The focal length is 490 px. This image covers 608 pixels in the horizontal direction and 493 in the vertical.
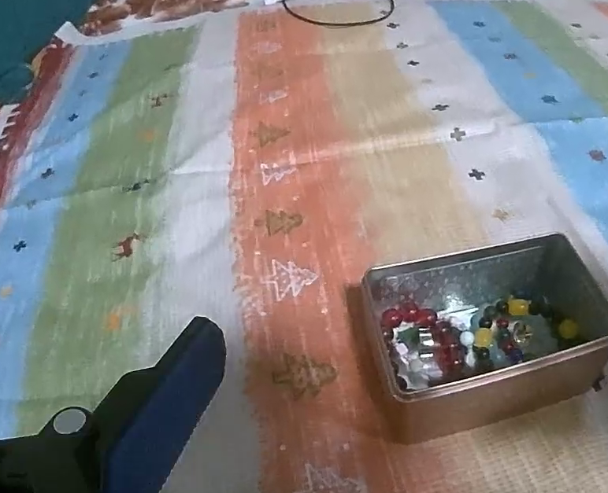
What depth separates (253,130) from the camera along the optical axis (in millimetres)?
506

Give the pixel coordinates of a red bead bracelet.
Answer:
(423,327)

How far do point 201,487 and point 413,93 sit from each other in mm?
463

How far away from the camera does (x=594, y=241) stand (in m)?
0.357

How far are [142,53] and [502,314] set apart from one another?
63.1 centimetres

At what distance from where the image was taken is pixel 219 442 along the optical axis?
283 millimetres

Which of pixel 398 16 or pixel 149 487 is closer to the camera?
pixel 149 487

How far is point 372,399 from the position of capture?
0.972 feet

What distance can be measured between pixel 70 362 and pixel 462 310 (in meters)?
0.295

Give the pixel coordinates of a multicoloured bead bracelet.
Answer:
(529, 319)

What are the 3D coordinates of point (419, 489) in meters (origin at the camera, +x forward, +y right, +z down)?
(0.252, 0.059, 0.144)

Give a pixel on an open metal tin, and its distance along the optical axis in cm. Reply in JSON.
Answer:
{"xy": [567, 278], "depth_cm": 29.0}

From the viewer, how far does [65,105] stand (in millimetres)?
597

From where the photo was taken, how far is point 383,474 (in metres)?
0.262

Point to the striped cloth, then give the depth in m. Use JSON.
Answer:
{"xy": [331, 157], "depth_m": 0.467}

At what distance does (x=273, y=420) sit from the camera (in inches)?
11.42

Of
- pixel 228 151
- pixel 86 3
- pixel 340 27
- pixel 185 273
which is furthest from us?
pixel 86 3

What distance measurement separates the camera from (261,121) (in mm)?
518

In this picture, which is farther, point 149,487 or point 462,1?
point 462,1

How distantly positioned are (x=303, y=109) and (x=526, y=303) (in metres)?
0.328

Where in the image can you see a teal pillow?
[17, 1]

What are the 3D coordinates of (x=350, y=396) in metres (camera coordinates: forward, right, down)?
(0.299, 0.027, 0.096)
